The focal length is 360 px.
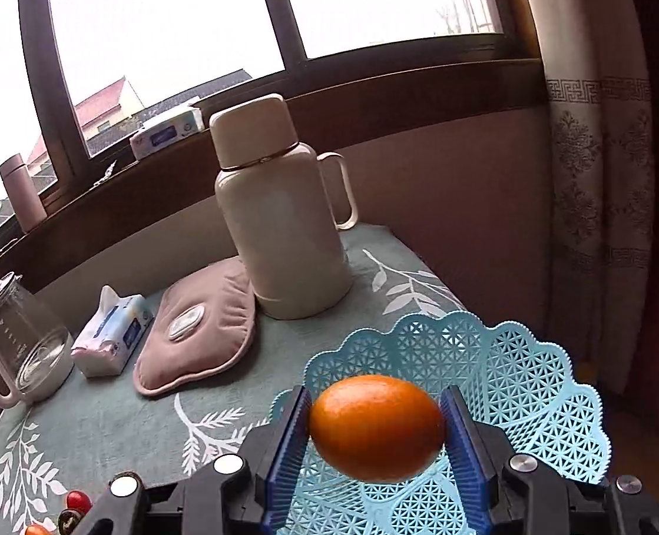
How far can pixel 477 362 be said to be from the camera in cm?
24.9

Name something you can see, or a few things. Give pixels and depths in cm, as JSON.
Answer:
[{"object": "light blue basket", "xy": [541, 390], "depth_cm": 20.5}, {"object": "orange", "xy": [377, 426], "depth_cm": 9.4}]

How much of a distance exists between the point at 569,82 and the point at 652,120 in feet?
0.697

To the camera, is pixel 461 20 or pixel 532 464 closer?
pixel 532 464

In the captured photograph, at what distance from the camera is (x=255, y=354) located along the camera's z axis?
0.373 meters

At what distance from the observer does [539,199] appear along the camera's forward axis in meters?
0.760

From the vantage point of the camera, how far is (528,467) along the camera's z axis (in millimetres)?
63

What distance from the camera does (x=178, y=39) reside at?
0.608m

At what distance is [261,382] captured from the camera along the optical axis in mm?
337

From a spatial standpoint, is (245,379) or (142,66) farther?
(142,66)

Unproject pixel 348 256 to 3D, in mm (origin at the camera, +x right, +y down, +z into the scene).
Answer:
(26, -15, 496)

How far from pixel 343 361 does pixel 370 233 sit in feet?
1.034

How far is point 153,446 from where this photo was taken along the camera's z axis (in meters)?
0.299

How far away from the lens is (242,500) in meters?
0.065

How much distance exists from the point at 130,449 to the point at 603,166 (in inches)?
36.34

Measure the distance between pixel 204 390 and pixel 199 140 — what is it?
42.0 cm

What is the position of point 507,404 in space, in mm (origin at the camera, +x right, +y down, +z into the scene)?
(126, 97, 223)

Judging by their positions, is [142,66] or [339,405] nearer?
[339,405]
